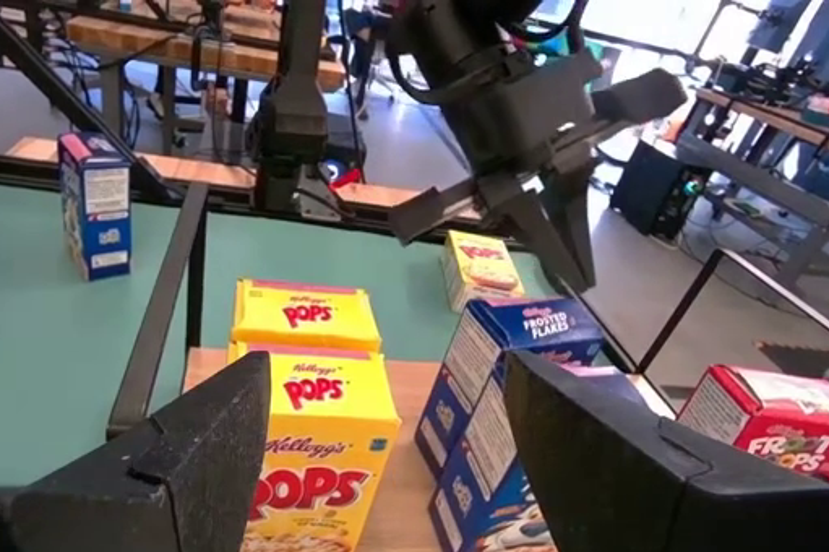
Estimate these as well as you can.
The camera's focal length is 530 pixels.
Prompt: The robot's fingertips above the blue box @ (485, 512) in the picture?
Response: Yes.

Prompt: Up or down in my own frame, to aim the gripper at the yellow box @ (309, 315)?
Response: Down.

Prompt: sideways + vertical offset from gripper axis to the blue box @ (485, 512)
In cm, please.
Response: Right by 5.6 centimetres, down by 14.0 centimetres.

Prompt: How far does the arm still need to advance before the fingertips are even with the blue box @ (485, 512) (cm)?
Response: 11.1 centimetres.

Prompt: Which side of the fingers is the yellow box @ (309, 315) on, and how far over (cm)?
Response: Left by 3.1 centimetres.

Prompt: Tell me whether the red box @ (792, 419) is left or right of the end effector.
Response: Right.

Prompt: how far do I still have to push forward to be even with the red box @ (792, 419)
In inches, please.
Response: 5.2 inches.

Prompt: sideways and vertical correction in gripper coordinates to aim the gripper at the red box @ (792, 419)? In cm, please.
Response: Right by 21.4 centimetres, down by 10.1 centimetres.

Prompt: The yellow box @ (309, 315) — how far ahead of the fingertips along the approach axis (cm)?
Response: 13.9 centimetres.

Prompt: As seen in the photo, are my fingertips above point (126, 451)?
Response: Yes.

